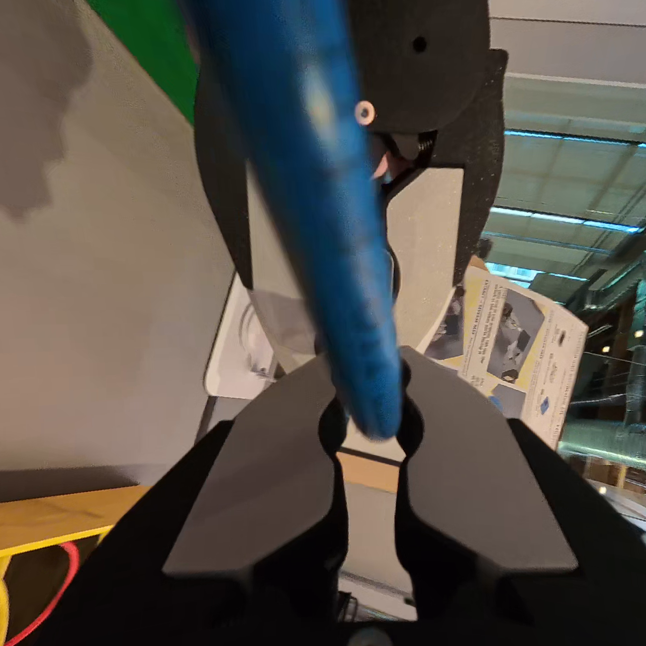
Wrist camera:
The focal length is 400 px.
How far does the camera sit from pixel (147,67)? Round it.
=> 0.40 metres
What's the distance between pixel (147,67) and pixel (173,445)? Round it.
=> 0.40 metres
Could you estimate how far pixel (209,284) is from the camera? Round it.
=> 0.54 metres
How much more distant than pixel (286,445) is pixel (159,271)? Round it.
=> 0.37 metres
Between pixel (173,445) and pixel (219,145), which is nearer the lens?
=> pixel (219,145)
How far is pixel (230,34) from me, looking through this camera? Round it.
=> 0.05 metres
Report the point-to-point distance between pixel (286,445) and pixel (219,145). Round it.
=> 0.09 metres
